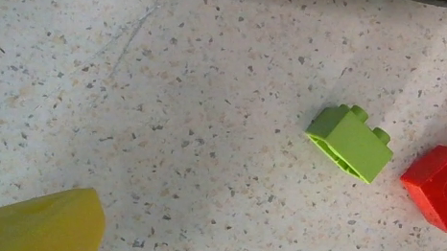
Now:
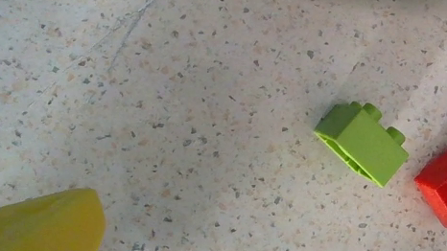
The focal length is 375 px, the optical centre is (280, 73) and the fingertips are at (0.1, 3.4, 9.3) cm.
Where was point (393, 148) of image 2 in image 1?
[379, 148]
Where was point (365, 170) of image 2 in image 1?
[354, 168]
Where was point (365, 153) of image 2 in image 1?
[354, 153]
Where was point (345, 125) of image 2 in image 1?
[334, 126]
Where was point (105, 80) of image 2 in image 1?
[107, 85]
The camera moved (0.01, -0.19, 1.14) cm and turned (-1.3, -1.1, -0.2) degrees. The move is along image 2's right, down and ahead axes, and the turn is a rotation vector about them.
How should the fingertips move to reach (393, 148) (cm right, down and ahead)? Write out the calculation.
Same point in image 1: (379, 148)
Lens distortion: small
Without the rotation = (379, 148) rotated by (1.3, 1.1, 0.2) degrees = (386, 140)
Parallax in y = 140 - 148 = -8 px, too small to triangulate
Depth ≈ 16.3 cm
Right of the camera = (x - centre x) * depth / focal length = (393 - 280) * 16.3 / 375 = 4.9 cm
Down from the camera = (y - centre y) * depth / focal length = (148 - 73) * 16.3 / 375 = 3.3 cm
From the fingertips = (right, down, depth) - fingertips = (4.9, 3.3, 16.3) - (0.1, 3.4, 9.3) = (4.8, -0.1, 7.0) cm
Between the fingers? no
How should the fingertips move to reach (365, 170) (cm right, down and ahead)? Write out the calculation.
Same point in image 1: (354, 168)
Lens distortion: small
Without the rotation = (354, 168) rotated by (1.3, 1.1, 0.2) degrees = (361, 160)
Parallax in y = 160 - 170 = -10 px
Pixels from centre = 160 - 73 = 87 px
Depth = (focal length * move down - pixels from centre * move ahead) / parallax = (375 * (-0.19) - 87 * 1.14) / (-10) = (-71.25 - 99.18) / (-10) = -170.43 / (-10) = 17.0 cm
Right of the camera = (x - centre x) * depth / focal length = (365 - 280) * 17.0 / 375 = 3.9 cm
Down from the camera = (y - centre y) * depth / focal length = (170 - 73) * 17.0 / 375 = 4.4 cm
From the fingertips = (right, down, depth) - fingertips = (3.9, 4.4, 17.0) - (0.1, 3.4, 9.3) = (3.8, 1.0, 7.7) cm
Between the fingers? no
